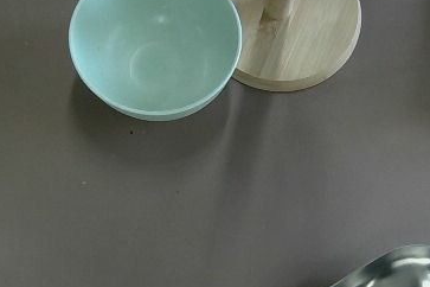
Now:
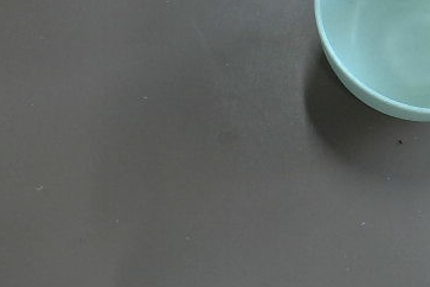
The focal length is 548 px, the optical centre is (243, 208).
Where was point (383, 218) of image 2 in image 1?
[99, 183]
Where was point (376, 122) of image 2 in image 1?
[118, 114]
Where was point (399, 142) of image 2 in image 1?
[130, 132]
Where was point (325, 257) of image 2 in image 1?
[48, 201]
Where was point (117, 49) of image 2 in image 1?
out of view
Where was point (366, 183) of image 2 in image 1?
[96, 155]
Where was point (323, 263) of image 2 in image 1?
[46, 205]
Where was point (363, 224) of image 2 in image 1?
[83, 184]
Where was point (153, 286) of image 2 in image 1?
out of view
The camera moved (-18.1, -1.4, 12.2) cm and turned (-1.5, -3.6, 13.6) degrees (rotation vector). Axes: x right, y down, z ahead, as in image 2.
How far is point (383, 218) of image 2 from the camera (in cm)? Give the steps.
In image 1: (99, 183)
Lens distortion: small
With the camera's turn undone = (99, 183) rotated by (1.5, 3.6, -13.6) degrees = (131, 199)
Disparity in x = 131 - 383 = -252 px
Pixels from centre = 131 - 243 = -112 px
Depth = (focal length · move right - pixels from centre · move ahead) / disparity = (548 · (-18.1) - (-112) · 12.2) / (-252) = (-9918.8 - (-1366.4)) / (-252) = -8552.4 / (-252) = 33.9 cm
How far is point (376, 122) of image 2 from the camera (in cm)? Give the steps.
In image 1: (118, 114)
Lens distortion: small
With the camera's turn undone = (118, 114) rotated by (1.5, 3.6, -13.6) degrees = (133, 128)
Disparity in x = 133 - 376 = -243 px
Pixels from centre = 133 - 243 = -110 px
Depth = (focal length · move right - pixels from centre · move ahead) / disparity = (548 · (-18.1) - (-110) · 12.2) / (-243) = (-9918.8 - (-1342)) / (-243) = -8576.8 / (-243) = 35.3 cm
